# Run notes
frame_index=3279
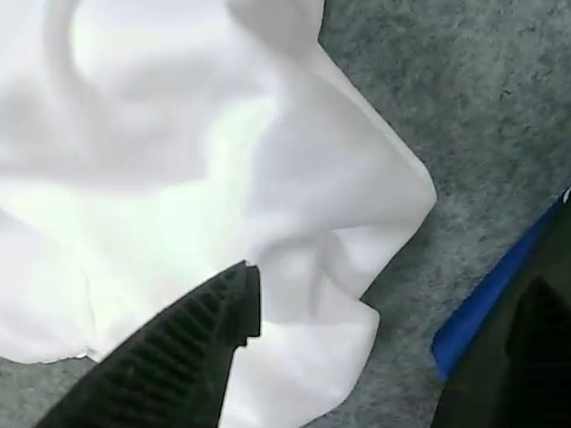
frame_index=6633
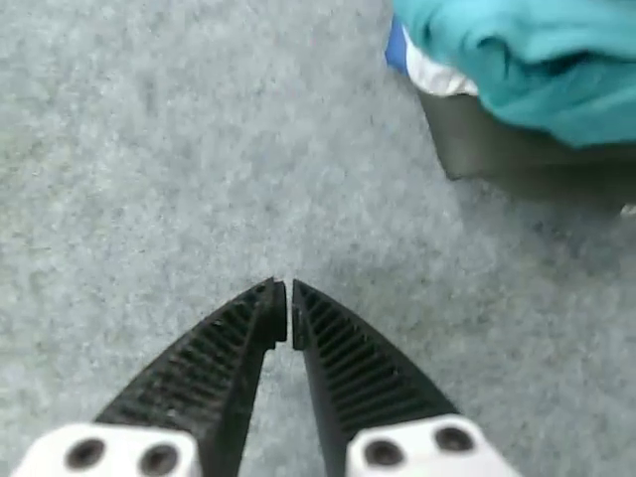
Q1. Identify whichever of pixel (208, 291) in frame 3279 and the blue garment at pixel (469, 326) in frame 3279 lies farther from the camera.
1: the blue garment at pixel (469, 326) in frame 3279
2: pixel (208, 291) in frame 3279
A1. 1: the blue garment at pixel (469, 326) in frame 3279

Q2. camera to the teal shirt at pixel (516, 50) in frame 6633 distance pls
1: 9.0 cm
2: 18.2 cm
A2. 1: 9.0 cm

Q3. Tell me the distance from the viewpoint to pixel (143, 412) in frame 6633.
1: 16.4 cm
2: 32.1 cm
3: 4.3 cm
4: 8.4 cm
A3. 4: 8.4 cm

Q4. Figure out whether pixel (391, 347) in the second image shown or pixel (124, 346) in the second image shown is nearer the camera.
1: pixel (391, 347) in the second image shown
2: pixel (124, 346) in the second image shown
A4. 1: pixel (391, 347) in the second image shown

